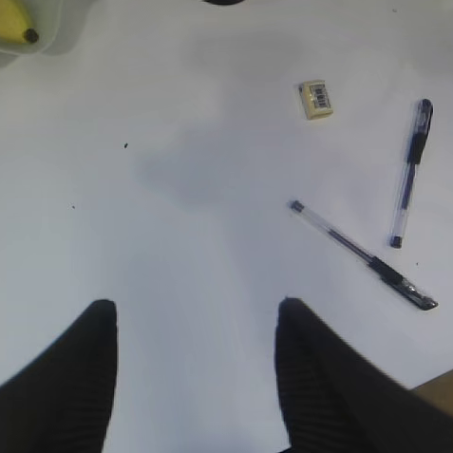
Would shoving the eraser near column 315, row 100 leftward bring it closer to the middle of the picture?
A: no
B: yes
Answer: B
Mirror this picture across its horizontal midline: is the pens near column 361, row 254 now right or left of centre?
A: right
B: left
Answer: A
